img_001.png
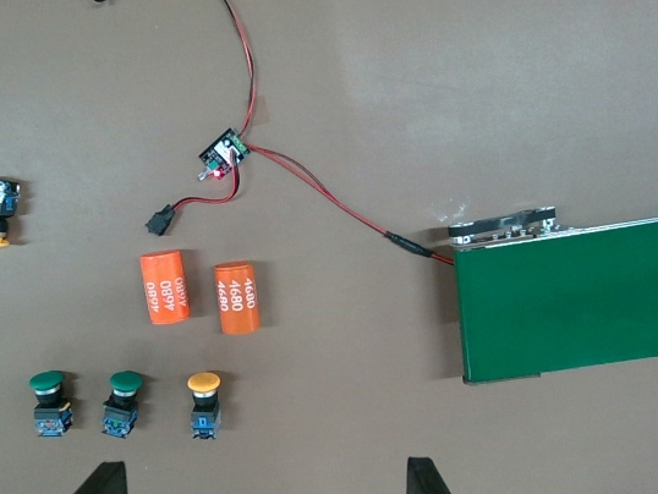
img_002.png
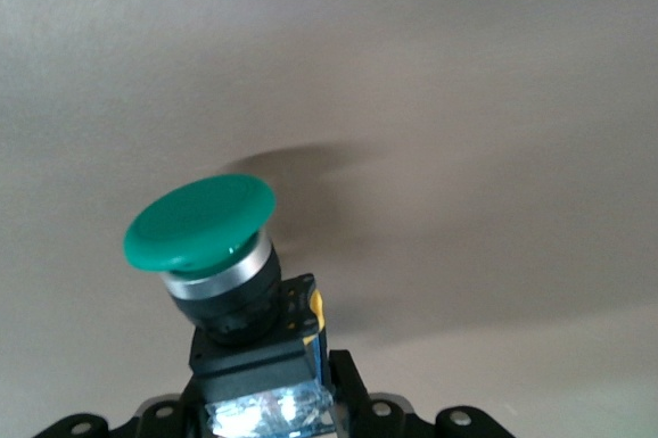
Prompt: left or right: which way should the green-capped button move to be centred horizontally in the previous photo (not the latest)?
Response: right

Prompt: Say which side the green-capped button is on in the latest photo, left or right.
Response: left

